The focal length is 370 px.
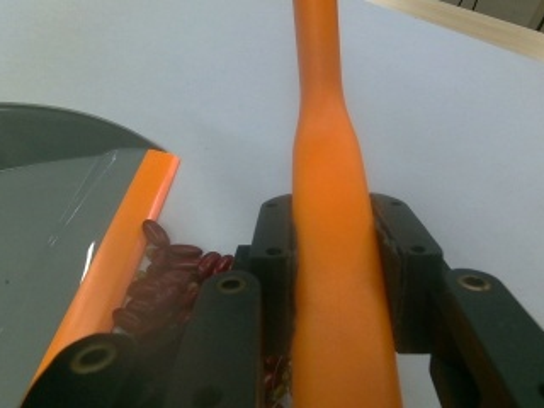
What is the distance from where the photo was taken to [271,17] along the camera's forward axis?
308mm

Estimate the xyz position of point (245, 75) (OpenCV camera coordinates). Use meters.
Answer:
(-0.018, -0.088, 0.256)

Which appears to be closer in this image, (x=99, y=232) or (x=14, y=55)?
(x=99, y=232)

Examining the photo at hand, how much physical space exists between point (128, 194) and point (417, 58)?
22.3 centimetres

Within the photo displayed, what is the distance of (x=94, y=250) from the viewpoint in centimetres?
16.8

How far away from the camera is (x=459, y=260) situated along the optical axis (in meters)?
0.163

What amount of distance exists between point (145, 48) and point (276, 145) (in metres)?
0.143

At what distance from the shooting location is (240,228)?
0.580 feet

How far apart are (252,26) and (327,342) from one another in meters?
0.285

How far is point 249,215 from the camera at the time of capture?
0.181m

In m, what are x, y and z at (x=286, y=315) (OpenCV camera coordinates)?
(0.003, 0.023, 0.078)

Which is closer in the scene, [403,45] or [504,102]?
[504,102]

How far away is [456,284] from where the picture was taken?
0.219 ft

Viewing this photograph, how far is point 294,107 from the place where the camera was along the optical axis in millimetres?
233

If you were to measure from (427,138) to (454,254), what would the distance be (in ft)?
0.260

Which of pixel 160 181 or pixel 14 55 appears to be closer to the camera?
pixel 160 181

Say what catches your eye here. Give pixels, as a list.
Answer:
- orange brush handle (325, 211)

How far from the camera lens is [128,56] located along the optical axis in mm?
271
